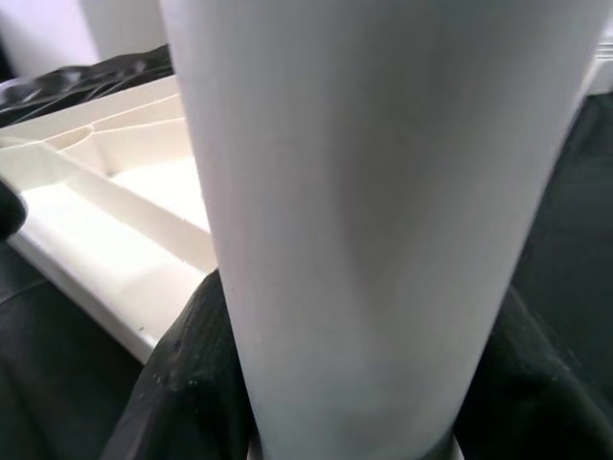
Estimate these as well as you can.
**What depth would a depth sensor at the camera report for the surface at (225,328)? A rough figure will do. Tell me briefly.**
Estimated at 6 cm.

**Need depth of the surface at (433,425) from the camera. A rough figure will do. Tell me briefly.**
Approximately 6 cm.

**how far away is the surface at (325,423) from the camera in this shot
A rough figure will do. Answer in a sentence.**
It's roughly 6 cm from the lens.

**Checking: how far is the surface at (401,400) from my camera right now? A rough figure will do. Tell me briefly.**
5 cm or so.

